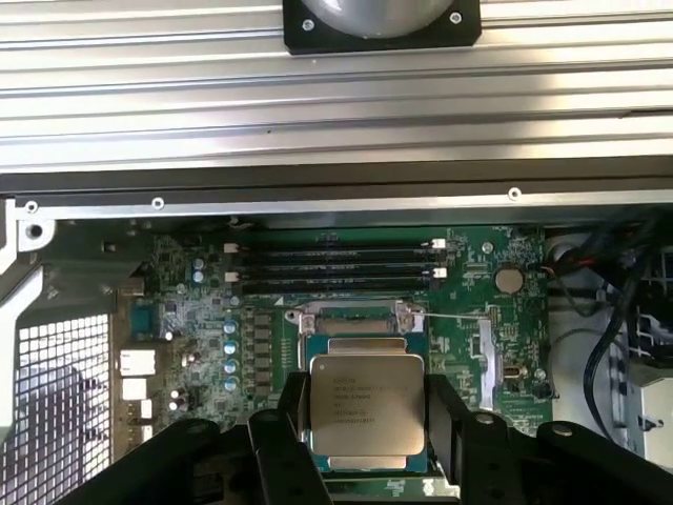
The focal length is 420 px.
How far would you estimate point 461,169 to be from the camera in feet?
0.519

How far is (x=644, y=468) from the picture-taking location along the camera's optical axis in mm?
85

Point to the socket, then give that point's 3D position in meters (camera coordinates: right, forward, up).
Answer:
(353,315), at (0.013, 0.305, -0.043)

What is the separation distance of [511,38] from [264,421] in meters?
0.364

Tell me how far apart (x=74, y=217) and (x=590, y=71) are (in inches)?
15.11

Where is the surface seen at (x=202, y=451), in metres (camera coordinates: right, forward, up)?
(-0.031, 0.095, -0.045)

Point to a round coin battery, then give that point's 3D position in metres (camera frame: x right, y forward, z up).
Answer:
[509, 279], at (0.128, 0.303, -0.016)

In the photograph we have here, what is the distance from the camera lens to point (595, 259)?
308 millimetres

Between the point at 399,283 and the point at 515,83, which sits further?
the point at 515,83

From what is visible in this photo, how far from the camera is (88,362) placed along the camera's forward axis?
0.822 feet

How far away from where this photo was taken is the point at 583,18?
33.8cm

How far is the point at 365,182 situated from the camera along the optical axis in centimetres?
15.9

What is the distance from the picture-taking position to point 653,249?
26.1 cm

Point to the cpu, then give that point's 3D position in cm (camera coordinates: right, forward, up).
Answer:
(365, 409), at (1.0, 14.2, -5.2)

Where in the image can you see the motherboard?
[473,315]

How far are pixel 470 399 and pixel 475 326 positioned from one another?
0.175 feet

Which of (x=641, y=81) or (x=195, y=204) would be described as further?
(x=641, y=81)

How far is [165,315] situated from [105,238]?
0.105m

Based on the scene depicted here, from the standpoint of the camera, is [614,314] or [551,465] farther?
[614,314]

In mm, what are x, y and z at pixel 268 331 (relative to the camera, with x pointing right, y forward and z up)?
(-49, 303, -55)

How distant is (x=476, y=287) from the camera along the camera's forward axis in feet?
1.011
